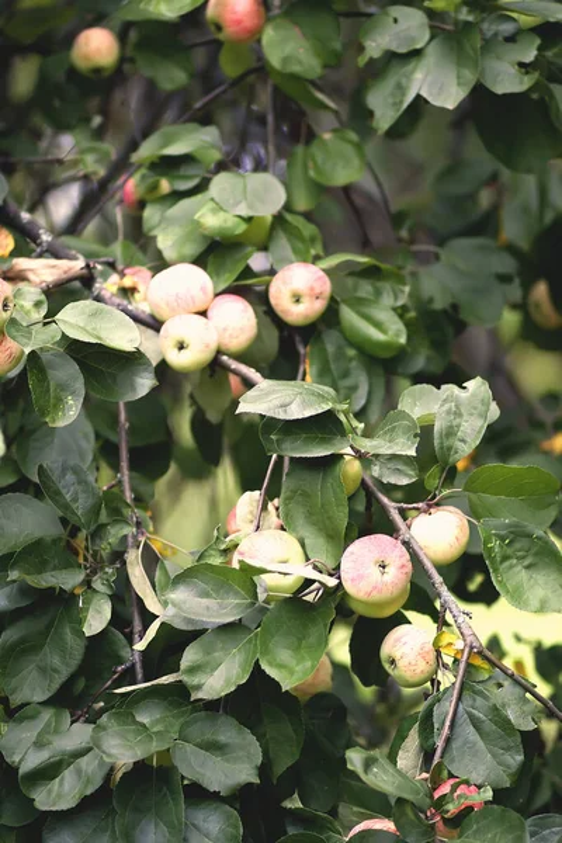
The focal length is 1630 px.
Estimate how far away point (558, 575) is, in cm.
118.4
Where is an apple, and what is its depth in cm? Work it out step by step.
Position in the image: (375, 575)
Edge pixels: (375, 534), (377, 617)
Size in the image = sqrt((377 - 375)^2 + (617 - 534)^2) = 83 px
Physical size: about 6.0 cm
Depth = focal length * physical size / size in the image = 1630 * 6.0 / 83 = 117.8 cm
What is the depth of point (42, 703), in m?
1.284
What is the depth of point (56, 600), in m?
1.292
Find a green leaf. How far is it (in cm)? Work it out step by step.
Position in the image: (316, 507)
Edge pixels: (308, 460), (329, 566)
Size in the image = sqrt((329 - 308)^2 + (566 - 460)^2) = 108 px
Physical size: about 8.3 cm
Depth = focal length * physical size / size in the image = 1630 * 8.3 / 108 = 125.3 cm
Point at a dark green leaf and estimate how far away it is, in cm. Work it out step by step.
Position in the image: (294, 639)
Edge pixels: (277, 680), (311, 603)
Size in the image = sqrt((311 - 277)^2 + (680 - 603)^2) = 84 px
Physical size: about 6.0 cm
Depth = focal length * physical size / size in the image = 1630 * 6.0 / 84 = 116.4 cm
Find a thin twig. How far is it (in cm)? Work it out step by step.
Position in the image: (131, 536)
Edge pixels: (120, 401), (139, 682)
Size in the image = sqrt((139 - 120)^2 + (682 - 401)^2) = 282 px
Physical size: about 22.7 cm
Depth = focal length * physical size / size in the image = 1630 * 22.7 / 282 = 131.2 cm
